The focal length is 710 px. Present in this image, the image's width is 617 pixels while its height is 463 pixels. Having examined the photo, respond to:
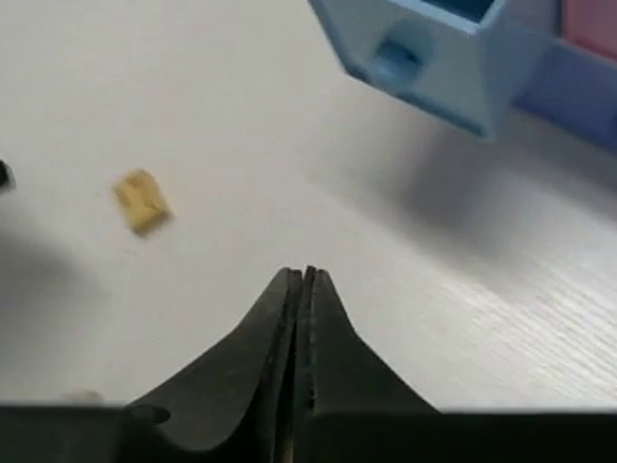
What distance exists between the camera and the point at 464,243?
0.35 m

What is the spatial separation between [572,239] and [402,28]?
0.16 m

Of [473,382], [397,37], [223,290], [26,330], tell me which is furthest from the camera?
[26,330]

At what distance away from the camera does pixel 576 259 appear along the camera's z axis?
1.082 feet

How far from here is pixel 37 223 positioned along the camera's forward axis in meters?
0.44

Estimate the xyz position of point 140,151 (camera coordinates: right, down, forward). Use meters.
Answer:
(-0.102, -0.049, 0.431)

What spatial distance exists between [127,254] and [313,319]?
31.2 centimetres

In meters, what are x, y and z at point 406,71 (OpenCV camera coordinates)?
(0.035, -0.057, 0.251)

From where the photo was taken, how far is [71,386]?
0.39 m

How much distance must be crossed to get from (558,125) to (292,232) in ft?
0.48

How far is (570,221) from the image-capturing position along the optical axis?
1.104 ft

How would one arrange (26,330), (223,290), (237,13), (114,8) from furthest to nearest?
1. (114,8)
2. (237,13)
3. (26,330)
4. (223,290)

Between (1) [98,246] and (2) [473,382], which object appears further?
(1) [98,246]

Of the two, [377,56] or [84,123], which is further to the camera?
[84,123]

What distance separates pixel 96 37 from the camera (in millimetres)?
475

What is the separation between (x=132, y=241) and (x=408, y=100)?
8.00 inches

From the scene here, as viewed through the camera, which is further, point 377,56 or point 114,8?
point 114,8

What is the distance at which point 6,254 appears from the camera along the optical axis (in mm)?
436

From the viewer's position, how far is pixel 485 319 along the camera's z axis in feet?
1.10

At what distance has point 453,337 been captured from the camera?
0.34 m

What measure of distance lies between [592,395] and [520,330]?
4.2cm

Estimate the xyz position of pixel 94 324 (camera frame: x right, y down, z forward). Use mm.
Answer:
(-119, 52, 400)

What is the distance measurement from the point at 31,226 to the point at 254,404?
0.39 m
